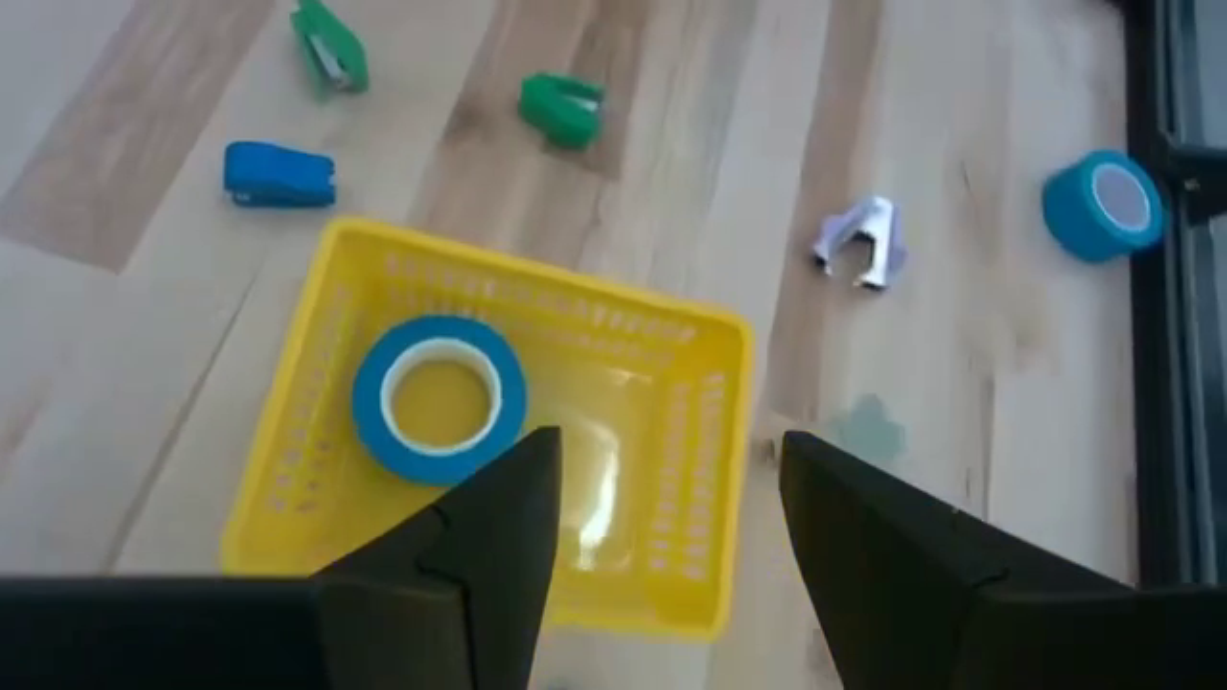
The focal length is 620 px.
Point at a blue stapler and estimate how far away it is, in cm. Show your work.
Pixel: (278, 179)
Endpoints: (279, 146), (279, 206)
Size in the image = 206 - 146 = 60 px
Actual size ~ 2.3 cm
Distance = focal length * actual size / size in the image = 620 * 2.3 / 60 = 23.8 cm
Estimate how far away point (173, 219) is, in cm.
24.1
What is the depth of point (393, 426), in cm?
21.5
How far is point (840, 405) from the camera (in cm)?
29.9
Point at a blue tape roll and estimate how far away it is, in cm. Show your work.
Pixel: (432, 338)
Endpoints: (367, 448), (509, 346)
Size in the image = sqrt((509 - 367)**2 + (448 - 346)**2) = 175 px
Actual size ~ 6.1 cm
Distance = focal length * actual size / size in the image = 620 * 6.1 / 175 = 21.6 cm
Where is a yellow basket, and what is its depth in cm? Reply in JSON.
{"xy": [633, 355], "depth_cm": 25.9}
